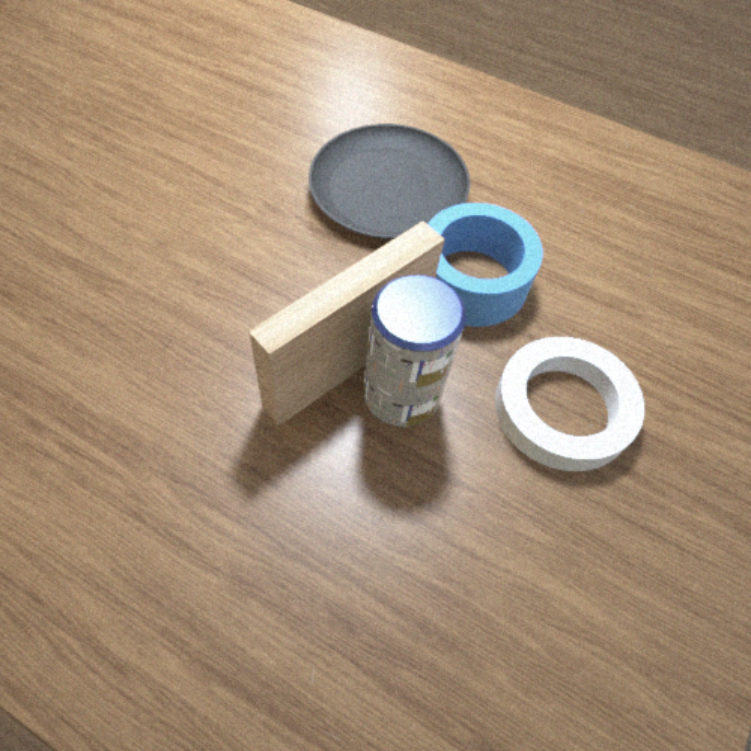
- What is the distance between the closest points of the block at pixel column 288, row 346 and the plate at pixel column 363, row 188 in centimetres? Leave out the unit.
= 7
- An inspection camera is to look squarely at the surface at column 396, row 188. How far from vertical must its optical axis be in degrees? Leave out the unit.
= 0
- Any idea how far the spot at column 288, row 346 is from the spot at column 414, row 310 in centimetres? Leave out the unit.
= 9
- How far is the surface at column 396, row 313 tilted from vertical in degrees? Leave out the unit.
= 90
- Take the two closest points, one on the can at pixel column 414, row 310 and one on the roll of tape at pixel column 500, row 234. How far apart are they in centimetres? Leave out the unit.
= 6
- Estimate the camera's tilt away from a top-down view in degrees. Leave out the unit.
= 32
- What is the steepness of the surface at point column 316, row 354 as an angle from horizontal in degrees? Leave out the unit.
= 90
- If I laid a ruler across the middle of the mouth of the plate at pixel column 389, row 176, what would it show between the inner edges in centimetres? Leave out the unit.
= 16
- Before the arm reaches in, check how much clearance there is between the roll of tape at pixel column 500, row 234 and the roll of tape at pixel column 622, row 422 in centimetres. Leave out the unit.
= 4
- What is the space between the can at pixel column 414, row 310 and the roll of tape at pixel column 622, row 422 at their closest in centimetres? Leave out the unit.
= 5
